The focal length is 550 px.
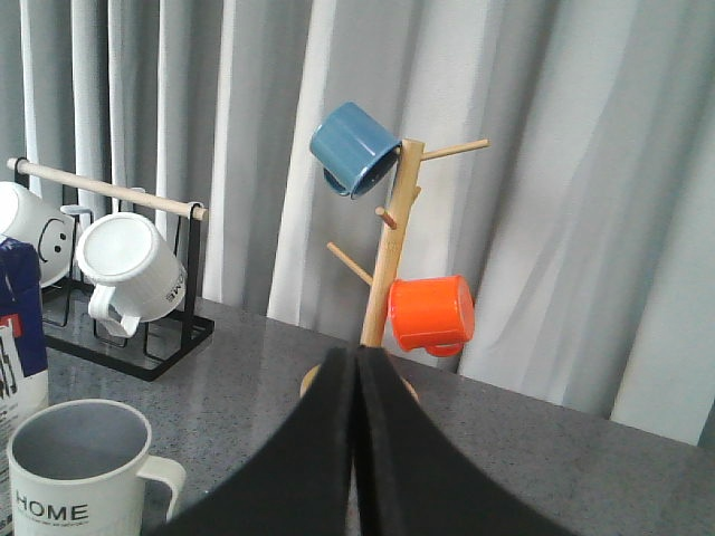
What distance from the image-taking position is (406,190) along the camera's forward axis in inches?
21.02

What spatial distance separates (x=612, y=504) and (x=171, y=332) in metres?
0.508

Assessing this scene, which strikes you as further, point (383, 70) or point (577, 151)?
point (383, 70)

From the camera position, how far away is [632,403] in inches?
25.67

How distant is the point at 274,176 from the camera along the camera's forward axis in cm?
73.9

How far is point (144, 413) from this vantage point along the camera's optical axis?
1.751 ft

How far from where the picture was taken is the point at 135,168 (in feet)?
2.554

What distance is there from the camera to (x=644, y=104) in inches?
22.23

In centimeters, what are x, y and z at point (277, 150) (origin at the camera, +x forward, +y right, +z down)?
(72.6, -10.0, -13.8)

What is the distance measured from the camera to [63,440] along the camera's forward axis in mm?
377

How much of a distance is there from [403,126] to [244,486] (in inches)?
24.90

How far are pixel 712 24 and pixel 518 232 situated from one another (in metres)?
0.274

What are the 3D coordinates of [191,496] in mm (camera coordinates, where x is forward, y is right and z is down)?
(449, -131, 195)

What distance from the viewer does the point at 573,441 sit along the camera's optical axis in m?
0.608

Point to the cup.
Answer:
(79, 479)

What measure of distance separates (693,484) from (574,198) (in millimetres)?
320

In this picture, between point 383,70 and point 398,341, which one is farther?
point 383,70
